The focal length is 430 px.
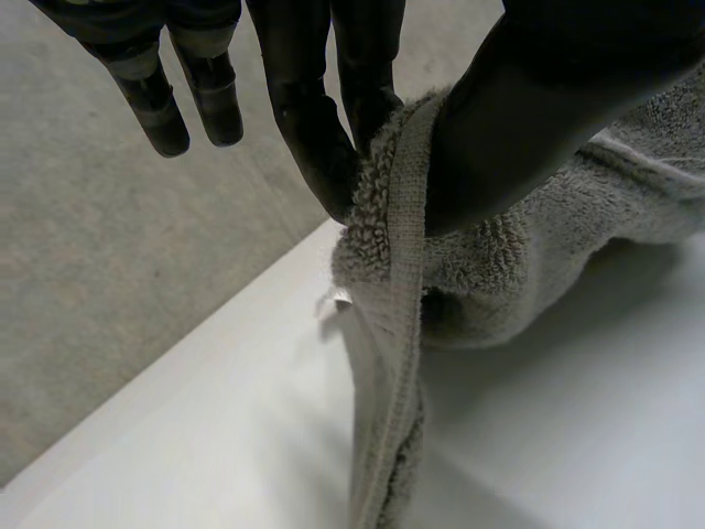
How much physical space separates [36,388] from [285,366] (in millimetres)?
397

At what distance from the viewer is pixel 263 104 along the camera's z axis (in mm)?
681

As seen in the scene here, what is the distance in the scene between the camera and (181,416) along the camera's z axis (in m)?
0.453

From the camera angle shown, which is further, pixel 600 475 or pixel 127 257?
pixel 127 257

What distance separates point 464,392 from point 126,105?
58.4cm

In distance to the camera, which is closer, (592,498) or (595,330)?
(592,498)

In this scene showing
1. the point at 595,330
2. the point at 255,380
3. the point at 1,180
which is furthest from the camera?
the point at 1,180

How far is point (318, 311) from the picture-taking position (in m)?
0.475

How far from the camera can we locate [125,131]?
1.933 feet

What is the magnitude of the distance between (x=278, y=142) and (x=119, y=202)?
0.254m

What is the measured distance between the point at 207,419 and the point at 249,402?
5.3 centimetres

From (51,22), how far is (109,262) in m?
0.309

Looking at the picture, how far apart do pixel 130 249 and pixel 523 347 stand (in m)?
0.551

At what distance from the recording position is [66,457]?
529 mm

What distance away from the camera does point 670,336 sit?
21.9 centimetres

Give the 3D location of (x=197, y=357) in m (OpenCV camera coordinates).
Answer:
(-0.202, 0.116, 0.559)

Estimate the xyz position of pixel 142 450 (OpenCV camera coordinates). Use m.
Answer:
(-0.215, 0.186, 0.438)

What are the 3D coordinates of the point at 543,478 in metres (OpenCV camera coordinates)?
(0.086, 0.095, 0.194)

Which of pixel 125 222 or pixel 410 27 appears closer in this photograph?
pixel 125 222

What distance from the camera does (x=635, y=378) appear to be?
0.688ft

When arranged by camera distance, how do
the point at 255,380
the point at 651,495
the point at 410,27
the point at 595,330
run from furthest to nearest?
the point at 410,27 > the point at 255,380 > the point at 595,330 > the point at 651,495

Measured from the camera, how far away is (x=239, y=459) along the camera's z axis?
0.338 meters

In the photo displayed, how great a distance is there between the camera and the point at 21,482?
54.5cm
